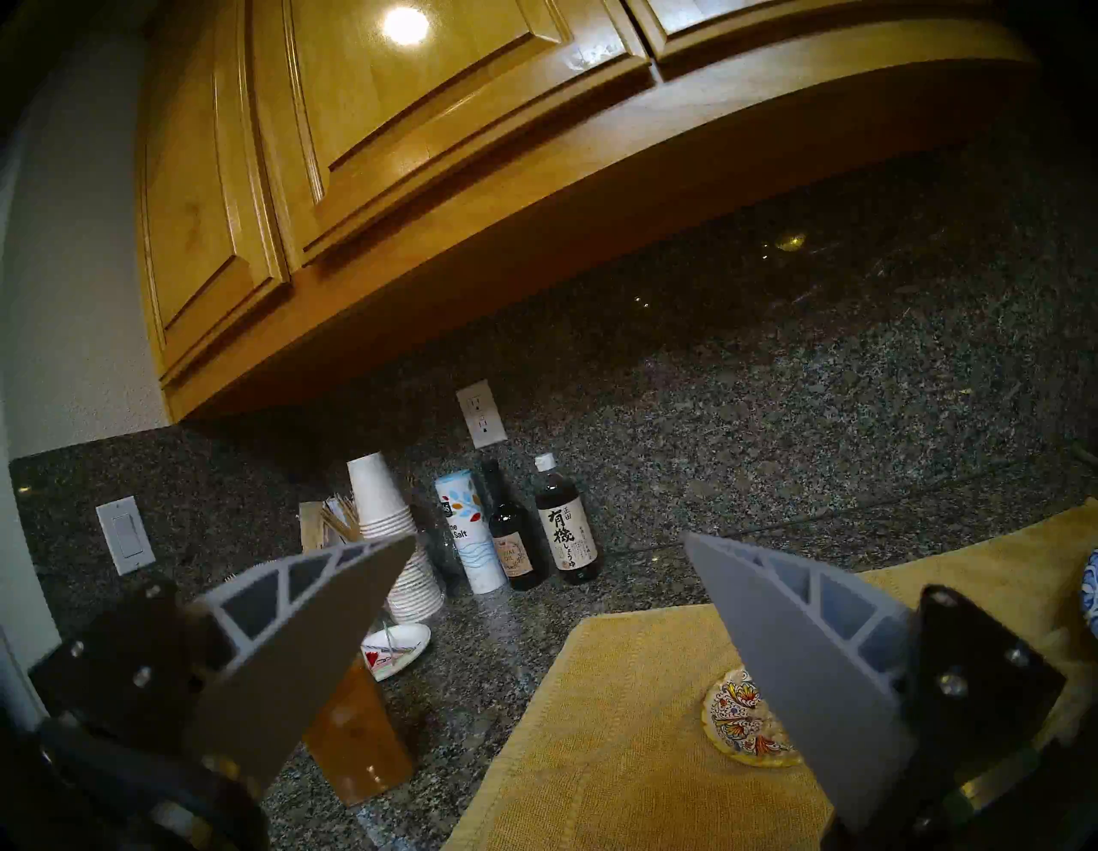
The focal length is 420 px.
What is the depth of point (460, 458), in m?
0.770
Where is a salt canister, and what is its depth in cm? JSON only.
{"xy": [459, 497], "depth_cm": 70.2}
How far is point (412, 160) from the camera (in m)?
0.370
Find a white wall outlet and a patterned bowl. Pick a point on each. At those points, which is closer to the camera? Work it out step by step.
White wall outlet: at (478, 406), depth ≈ 73.6 cm
Patterned bowl: at (741, 725), depth ≈ 27.5 cm
Compare the depths: 27.5 < 73.6
Closer: patterned bowl
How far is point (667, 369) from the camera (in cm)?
61.4
